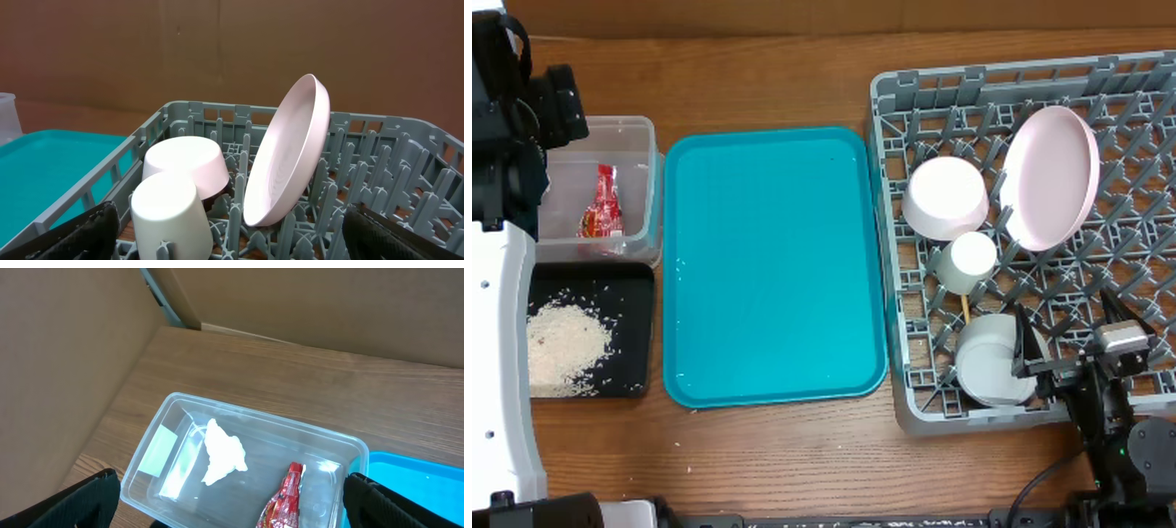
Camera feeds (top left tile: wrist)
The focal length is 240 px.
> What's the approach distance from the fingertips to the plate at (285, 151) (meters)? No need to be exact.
Around 0.21 meters.
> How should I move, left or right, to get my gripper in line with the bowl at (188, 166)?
Left.
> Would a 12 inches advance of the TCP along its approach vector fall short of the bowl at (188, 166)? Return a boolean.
False
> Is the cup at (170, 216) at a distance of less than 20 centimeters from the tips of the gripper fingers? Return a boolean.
True
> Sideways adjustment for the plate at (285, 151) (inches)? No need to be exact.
Right: 3 inches.
